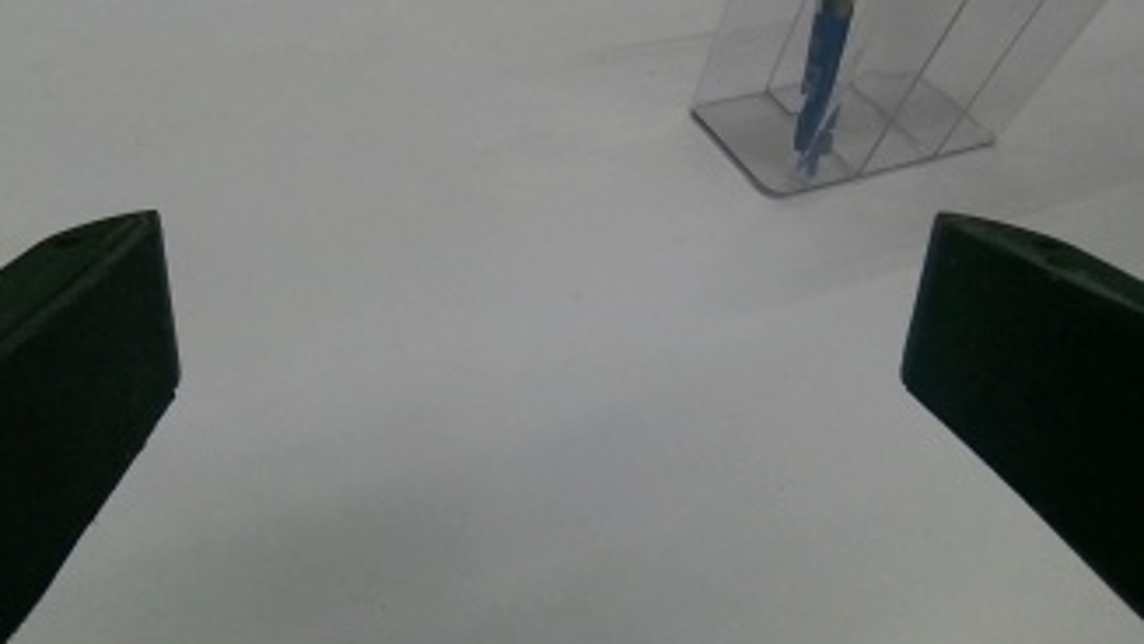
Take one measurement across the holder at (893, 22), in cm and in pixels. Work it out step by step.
Real size ~ 13.7 cm
Opposite edges: (717, 31), (1104, 5)
Size in pixels = sqrt((1104 - 717)**2 + (31 - 5)**2) = 388 px
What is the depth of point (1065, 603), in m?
0.188
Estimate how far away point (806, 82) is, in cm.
25.7
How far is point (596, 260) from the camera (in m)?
0.254
